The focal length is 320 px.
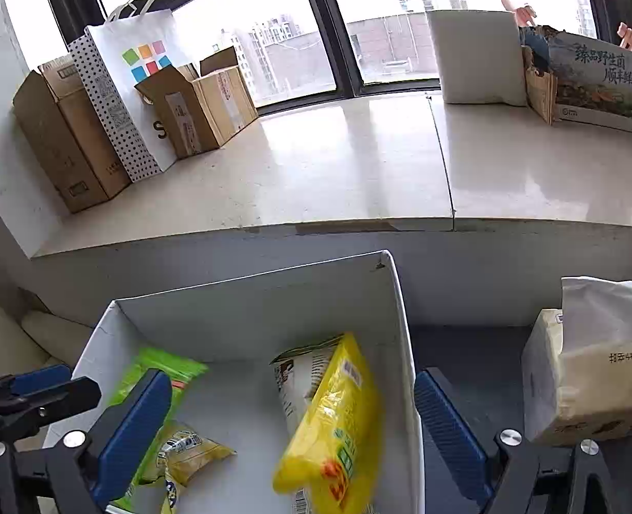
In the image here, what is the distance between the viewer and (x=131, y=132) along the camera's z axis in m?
0.563

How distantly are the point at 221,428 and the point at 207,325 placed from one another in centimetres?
10.6

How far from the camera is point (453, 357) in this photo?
0.280 m

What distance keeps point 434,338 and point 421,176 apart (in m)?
0.165

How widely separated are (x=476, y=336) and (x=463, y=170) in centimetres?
17.0

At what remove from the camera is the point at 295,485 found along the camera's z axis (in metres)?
0.159

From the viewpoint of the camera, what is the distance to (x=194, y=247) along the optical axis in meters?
0.345

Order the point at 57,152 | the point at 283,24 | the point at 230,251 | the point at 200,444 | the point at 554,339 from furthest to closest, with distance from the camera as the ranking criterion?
1. the point at 283,24
2. the point at 57,152
3. the point at 230,251
4. the point at 200,444
5. the point at 554,339

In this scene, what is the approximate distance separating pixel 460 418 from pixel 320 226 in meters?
0.223

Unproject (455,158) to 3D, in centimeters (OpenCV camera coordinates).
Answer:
(15.6, -11.1, 31.8)

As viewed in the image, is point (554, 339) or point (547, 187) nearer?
point (554, 339)

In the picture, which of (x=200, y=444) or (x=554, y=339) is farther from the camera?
(x=200, y=444)

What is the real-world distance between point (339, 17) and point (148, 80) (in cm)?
44.3

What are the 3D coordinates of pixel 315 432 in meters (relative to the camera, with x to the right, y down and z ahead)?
(0.002, 0.115, 0.185)

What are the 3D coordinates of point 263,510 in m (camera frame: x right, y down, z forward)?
(-0.039, 0.208, 0.197)

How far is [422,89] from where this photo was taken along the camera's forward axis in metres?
0.624

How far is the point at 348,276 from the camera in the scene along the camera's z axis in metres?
0.253

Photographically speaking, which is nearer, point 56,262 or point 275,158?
point 275,158

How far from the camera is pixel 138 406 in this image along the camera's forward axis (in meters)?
0.077

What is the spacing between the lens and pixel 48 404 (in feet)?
0.335

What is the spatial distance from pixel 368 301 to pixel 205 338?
0.570ft

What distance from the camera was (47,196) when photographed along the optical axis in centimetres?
61.7

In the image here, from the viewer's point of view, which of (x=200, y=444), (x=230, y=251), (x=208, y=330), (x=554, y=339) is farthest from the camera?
(x=230, y=251)
